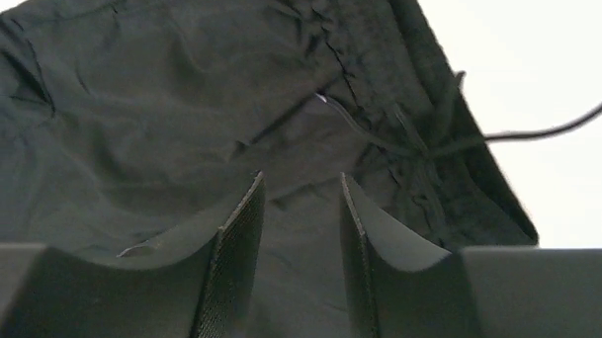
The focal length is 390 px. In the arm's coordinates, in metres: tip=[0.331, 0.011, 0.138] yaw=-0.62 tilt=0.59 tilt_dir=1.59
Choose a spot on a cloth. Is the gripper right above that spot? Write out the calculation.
Cloth: pixel (199, 40)
Going straight down, the gripper lands at: (368, 98)
Offset right in the picture ~ -0.114 m
Offset up in the picture ~ 0.028 m
Picture right, in the arm's axes = (cos(yaw), sin(yaw)) = (cos(-0.62), sin(-0.62)) = (0.814, -0.581)
Picture up, in the arm's axes = (-sin(yaw), cos(yaw)) = (0.581, 0.814)
Move = offset right * picture right + offset up * picture up = -0.114 * (0.814, -0.581) + 0.028 * (0.581, 0.814) = (-0.077, 0.089) m
Target = tip + move = (0.331, 0.011) + (-0.077, 0.089) = (0.254, 0.100) m
Distance to move = sqrt((-0.077)**2 + 0.089**2) = 0.118 m
Lined up (within 0.02 m)? 0.118 >= 0.02, so no
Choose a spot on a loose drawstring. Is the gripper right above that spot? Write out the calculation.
Loose drawstring: pixel (534, 134)
Going straight down, the gripper lands at: (368, 98)
Offset right in the picture ~ 0.099 m
Offset up in the picture ~ -0.019 m
Picture right, in the arm's axes = (cos(yaw), sin(yaw)) = (cos(-0.62), sin(-0.62)) = (0.814, -0.581)
Picture up, in the arm's axes = (-sin(yaw), cos(yaw)) = (0.581, 0.814)
Move = offset right * picture right + offset up * picture up = 0.099 * (0.814, -0.581) + (-0.019) * (0.581, 0.814) = (0.070, -0.073) m
Target = tip + move = (0.331, 0.011) + (0.070, -0.073) = (0.401, -0.062) m
Distance to move = sqrt(0.070**2 + (-0.073)**2) = 0.101 m
Lined up (within 0.02 m)? 0.101 >= 0.02, so no
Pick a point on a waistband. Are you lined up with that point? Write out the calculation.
Waistband: pixel (355, 11)
Going straight down, the gripper lands at: (368, 98)
Offset right in the picture ~ -0.010 m
Offset up in the picture ~ 0.050 m
Picture right, in the arm's axes = (cos(yaw), sin(yaw)) = (cos(-0.62), sin(-0.62)) = (0.814, -0.581)
Picture up, in the arm's axes = (-sin(yaw), cos(yaw)) = (0.581, 0.814)
Move = offset right * picture right + offset up * picture up = -0.010 * (0.814, -0.581) + 0.050 * (0.581, 0.814) = (0.021, 0.047) m
Target = tip + move = (0.331, 0.011) + (0.021, 0.047) = (0.352, 0.058) m
Distance to move = sqrt(0.021**2 + 0.047**2) = 0.051 m
Lined up (within 0.02 m)? 0.051 >= 0.02, so no
